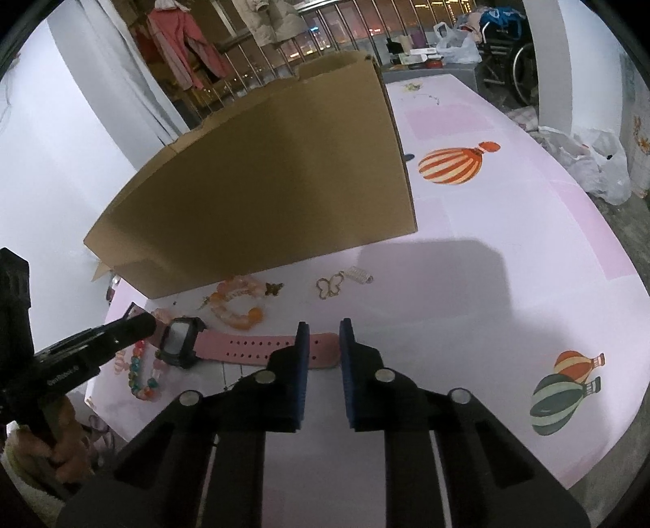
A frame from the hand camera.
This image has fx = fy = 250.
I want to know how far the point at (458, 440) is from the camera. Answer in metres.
The camera is 0.050 metres from the point at (458, 440).

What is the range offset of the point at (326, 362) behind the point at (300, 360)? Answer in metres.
Estimated 0.039 metres.

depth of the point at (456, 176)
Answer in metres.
Approximately 0.174 metres.

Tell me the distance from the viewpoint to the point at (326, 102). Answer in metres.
It's about 0.093 metres away.

